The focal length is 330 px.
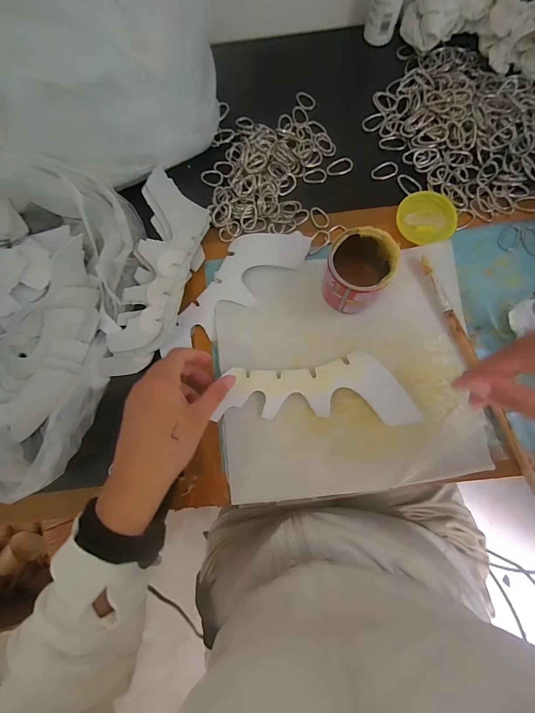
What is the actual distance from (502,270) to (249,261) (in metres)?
0.28

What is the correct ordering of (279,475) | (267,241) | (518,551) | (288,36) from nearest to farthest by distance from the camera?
(279,475) → (267,241) → (288,36) → (518,551)

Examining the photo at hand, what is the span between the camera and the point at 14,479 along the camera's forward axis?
0.31 m

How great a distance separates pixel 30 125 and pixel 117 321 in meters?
0.22

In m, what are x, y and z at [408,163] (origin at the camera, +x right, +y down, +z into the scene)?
(0.172, -0.235, 0.400)

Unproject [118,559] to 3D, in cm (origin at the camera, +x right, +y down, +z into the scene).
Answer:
(-11.3, 15.4, 24.9)

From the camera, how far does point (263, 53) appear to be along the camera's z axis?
0.43 m

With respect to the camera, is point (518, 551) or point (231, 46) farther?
point (518, 551)

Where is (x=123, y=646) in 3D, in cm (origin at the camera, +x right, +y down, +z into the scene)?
(-11.0, 22.1, 25.0)

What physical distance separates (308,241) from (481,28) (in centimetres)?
35.2

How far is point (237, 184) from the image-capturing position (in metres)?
0.40

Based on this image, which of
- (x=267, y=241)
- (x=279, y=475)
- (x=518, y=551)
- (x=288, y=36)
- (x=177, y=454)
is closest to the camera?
(x=177, y=454)

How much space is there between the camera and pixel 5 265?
35.4 centimetres

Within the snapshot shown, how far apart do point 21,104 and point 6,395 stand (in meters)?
0.30

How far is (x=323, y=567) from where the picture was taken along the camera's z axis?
0.31 meters

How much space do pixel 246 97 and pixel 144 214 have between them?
223 millimetres

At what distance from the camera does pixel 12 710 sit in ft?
0.74

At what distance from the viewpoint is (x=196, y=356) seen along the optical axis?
1.089 ft

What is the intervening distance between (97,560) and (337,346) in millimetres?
285

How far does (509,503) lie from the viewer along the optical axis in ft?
3.34

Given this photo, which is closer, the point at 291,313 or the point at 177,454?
the point at 177,454

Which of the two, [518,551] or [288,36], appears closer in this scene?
[288,36]

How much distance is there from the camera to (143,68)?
1.036 ft
